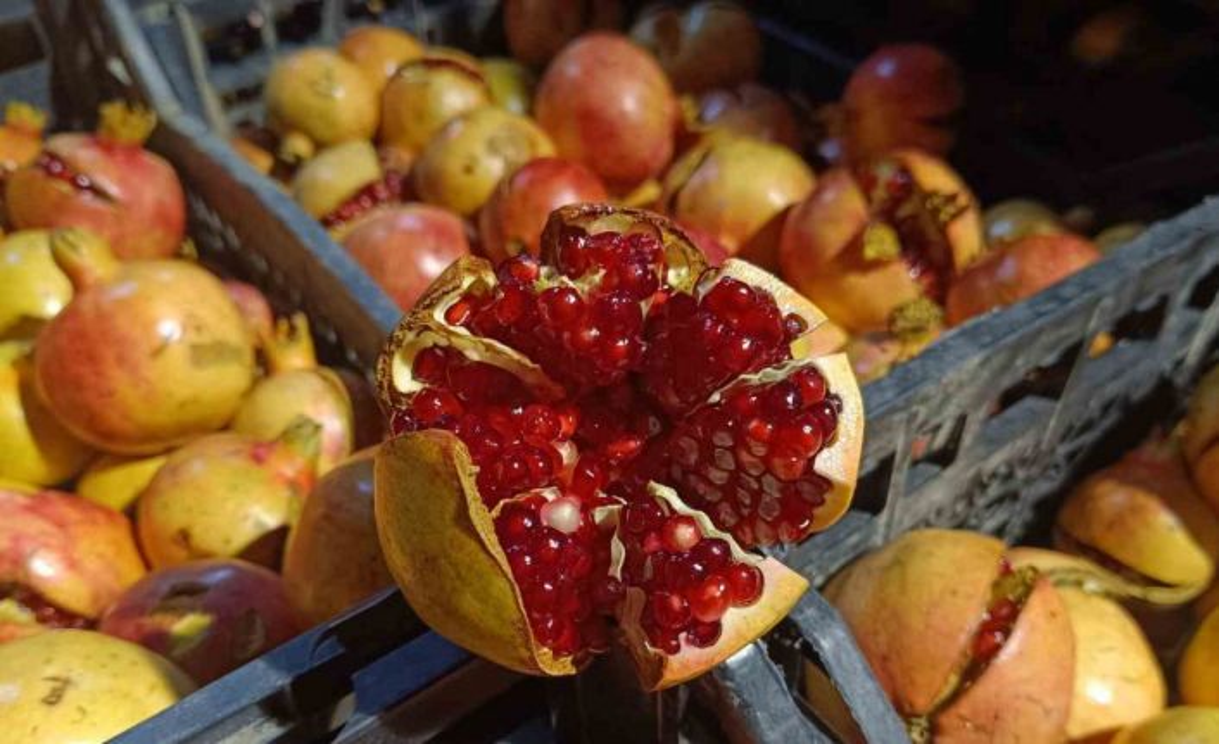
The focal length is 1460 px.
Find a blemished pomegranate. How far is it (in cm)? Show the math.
Location: (608, 447)
Edge pixels: (377, 517), (850, 375)
Apparent size = sqrt((850 - 377)^2 + (517 - 375)^2) = 494 px
Physical size: about 10.6 cm
Distance = focal length * physical size / apparent size = 1460 * 10.6 / 494 = 31.3 cm
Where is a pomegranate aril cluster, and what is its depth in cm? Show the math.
Location: (757, 458)
Edge pixels: (700, 510), (826, 390)
Apparent size = sqrt((826 - 700)^2 + (510 - 390)^2) = 174 px
Physical size: about 3.7 cm
Distance = focal length * physical size / apparent size = 1460 * 3.7 / 174 = 31.0 cm
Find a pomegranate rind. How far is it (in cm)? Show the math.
Location: (453, 553)
Edge pixels: (392, 439), (522, 672)
Apparent size = sqrt((522 - 392)^2 + (672 - 439)^2) = 267 px
Physical size: about 5.2 cm
Distance = focal length * physical size / apparent size = 1460 * 5.2 / 267 = 28.4 cm
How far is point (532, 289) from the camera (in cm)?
32.0
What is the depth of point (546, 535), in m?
0.297
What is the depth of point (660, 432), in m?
0.332
